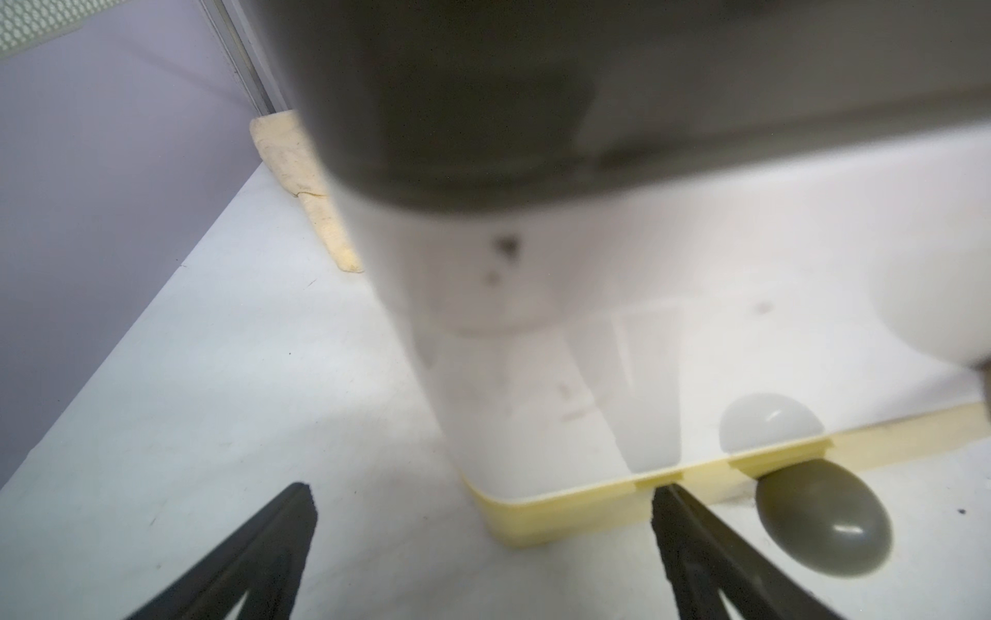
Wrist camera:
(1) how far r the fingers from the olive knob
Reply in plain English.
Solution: From the fingertips, the distance to the olive knob comes to 3.5 inches.
